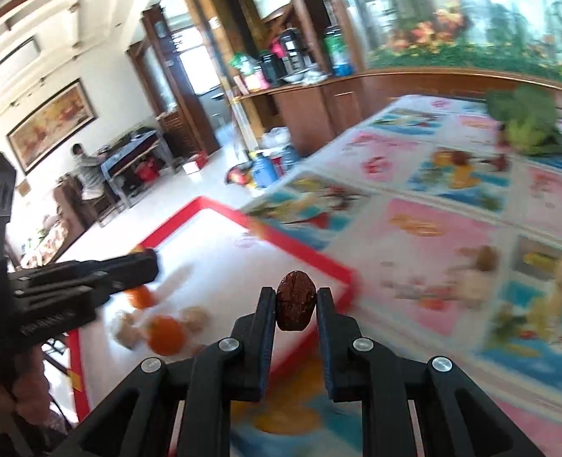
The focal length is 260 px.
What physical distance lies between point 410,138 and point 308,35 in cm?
131.7

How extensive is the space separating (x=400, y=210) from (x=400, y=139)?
0.599 ft

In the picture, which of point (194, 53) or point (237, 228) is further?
point (194, 53)

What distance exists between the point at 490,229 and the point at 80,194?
14.195 ft

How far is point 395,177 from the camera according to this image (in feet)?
0.987

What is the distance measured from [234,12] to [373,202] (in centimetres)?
213.2

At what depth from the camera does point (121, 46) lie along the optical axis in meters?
3.241

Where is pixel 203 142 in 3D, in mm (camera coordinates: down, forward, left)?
(-1196, 3419, 1103)

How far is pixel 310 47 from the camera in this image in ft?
4.275

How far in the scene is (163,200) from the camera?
9.072 ft

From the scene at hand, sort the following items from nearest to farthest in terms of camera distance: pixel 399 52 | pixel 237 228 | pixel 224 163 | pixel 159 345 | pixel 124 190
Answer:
pixel 159 345, pixel 237 228, pixel 399 52, pixel 224 163, pixel 124 190

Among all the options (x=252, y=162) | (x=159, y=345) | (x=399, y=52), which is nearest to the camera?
(x=159, y=345)

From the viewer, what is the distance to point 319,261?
0.204 meters

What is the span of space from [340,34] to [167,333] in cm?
149.3

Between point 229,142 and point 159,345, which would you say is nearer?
point 159,345

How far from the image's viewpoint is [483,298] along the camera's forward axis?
5.75 inches

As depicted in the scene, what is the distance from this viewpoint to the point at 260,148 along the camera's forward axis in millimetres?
1976

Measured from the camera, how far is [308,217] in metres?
0.296

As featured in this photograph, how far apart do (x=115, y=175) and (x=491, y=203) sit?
373.0cm

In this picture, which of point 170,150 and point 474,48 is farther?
point 170,150

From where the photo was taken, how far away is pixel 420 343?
146mm

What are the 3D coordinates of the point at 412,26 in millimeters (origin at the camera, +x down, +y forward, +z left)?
(-961, 837, -607)

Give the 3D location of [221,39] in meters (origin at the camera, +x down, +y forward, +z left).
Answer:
(-1.470, 1.601, 0.488)
